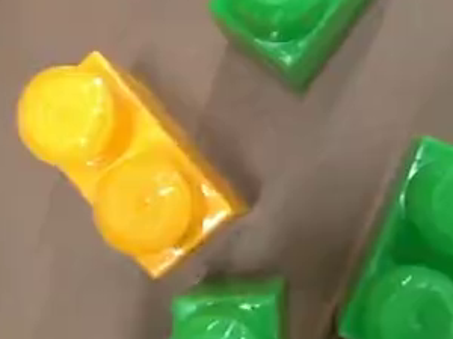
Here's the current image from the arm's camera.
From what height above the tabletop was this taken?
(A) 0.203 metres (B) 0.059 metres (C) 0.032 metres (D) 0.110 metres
(A) 0.203 metres
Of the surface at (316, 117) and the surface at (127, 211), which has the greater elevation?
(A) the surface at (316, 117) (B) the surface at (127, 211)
(B) the surface at (127, 211)
